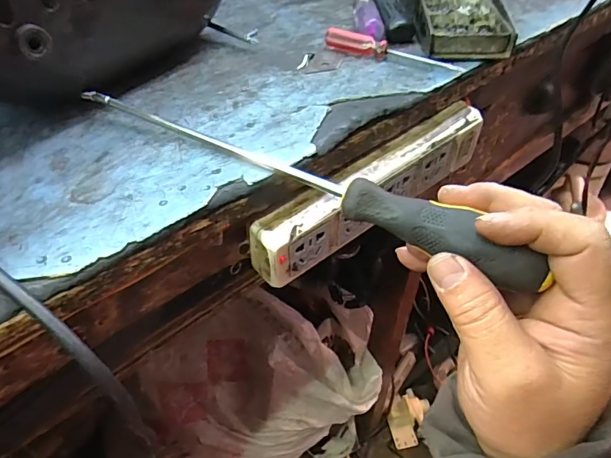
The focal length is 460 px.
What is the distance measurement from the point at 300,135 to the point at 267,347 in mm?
487

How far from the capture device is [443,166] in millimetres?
372

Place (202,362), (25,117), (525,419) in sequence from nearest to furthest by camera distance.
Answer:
1. (525,419)
2. (25,117)
3. (202,362)

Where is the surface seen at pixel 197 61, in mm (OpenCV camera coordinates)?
(-91, -141, 389)

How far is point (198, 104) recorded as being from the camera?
33.8 centimetres

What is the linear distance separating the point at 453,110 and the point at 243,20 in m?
0.228

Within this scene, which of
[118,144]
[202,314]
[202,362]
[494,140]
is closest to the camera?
[118,144]

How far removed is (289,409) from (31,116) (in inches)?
21.84

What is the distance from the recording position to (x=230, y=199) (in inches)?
10.46

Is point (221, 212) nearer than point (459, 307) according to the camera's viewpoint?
No

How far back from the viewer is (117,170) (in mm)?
282

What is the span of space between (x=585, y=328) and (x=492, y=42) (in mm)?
251

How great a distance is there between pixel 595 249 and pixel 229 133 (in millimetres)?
218

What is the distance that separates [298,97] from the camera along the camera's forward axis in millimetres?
339

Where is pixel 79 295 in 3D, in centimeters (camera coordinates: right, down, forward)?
(-11.3, 3.4, 23.1)

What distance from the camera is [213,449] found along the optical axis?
0.705 meters

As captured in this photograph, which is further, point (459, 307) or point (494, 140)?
point (494, 140)

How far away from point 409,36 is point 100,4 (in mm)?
243

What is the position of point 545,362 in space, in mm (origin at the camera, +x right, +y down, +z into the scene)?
(107, 60, 207)

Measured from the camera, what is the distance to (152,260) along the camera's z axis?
9.87 inches

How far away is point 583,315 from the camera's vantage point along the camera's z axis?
20.1 centimetres

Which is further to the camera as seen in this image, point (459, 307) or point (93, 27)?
point (93, 27)

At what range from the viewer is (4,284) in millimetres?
213
